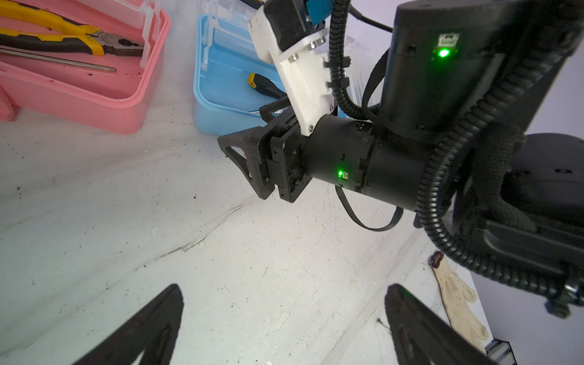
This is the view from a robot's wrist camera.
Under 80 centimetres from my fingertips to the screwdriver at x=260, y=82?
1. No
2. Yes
2. Yes
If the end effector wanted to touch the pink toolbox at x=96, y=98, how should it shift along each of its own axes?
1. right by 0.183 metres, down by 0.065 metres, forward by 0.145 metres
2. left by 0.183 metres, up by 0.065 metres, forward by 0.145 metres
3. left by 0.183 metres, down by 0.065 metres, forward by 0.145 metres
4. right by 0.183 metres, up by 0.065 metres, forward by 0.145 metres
2. left by 0.183 metres, up by 0.065 metres, forward by 0.145 metres
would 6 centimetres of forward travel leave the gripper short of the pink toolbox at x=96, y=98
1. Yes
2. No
1. Yes
